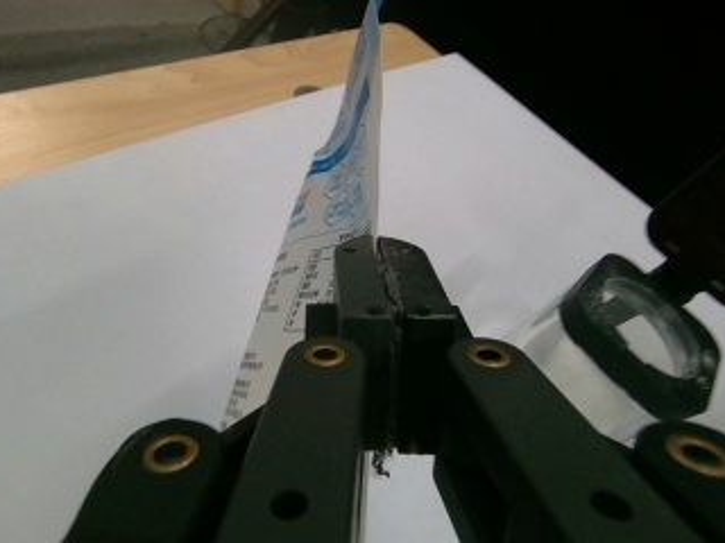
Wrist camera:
Q1. What's the distance to the spot at (499, 96) from the camera position? Roughly is fine. Tell me briefly.
A1. 56 cm, roughly.

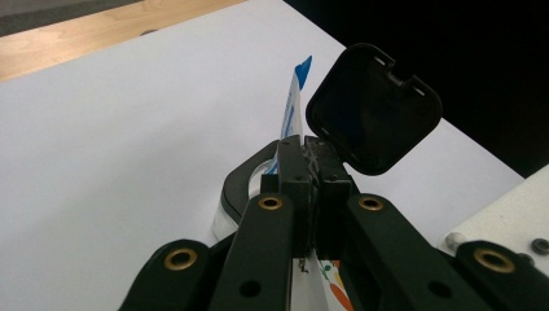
Q2. What's the distance to the spot at (97, 271) from the camera position? Roughly is fine. Tell me briefly.
A2. 20 cm, roughly.

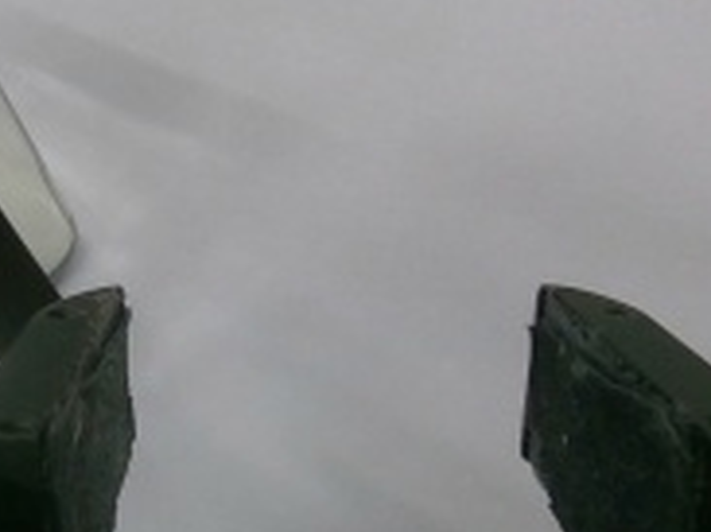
Q3. What's the distance to the spot at (99, 254) from the camera position? Roughly is fine. Tell me briefly.
A3. 20 cm, roughly.

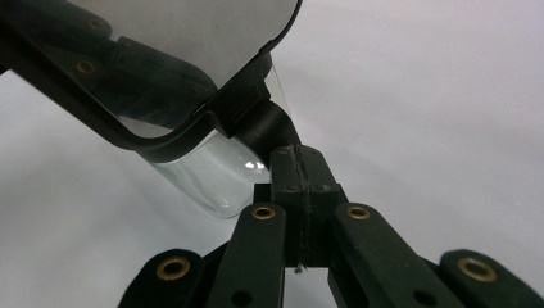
Q4. What's the distance to the spot at (527, 216) from the camera position? Roughly is fine. Tell me briefly.
A4. 12 cm, roughly.

